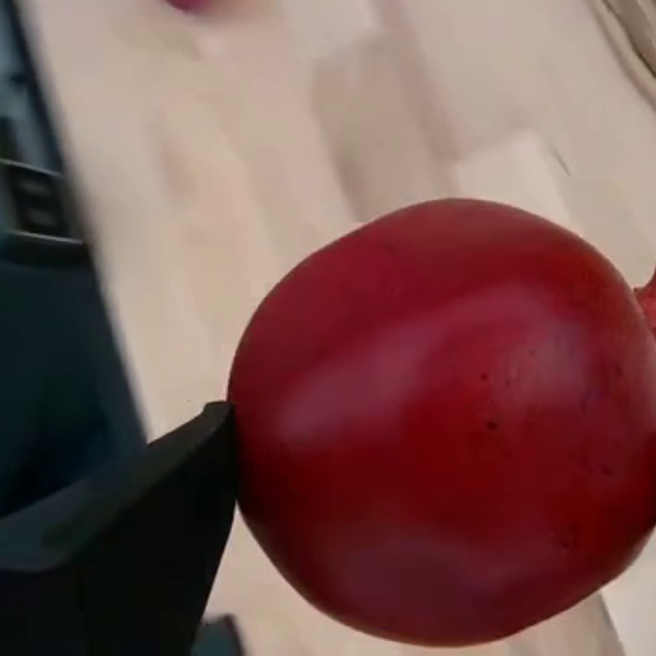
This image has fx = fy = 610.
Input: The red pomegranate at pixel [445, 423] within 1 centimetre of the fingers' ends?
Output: no
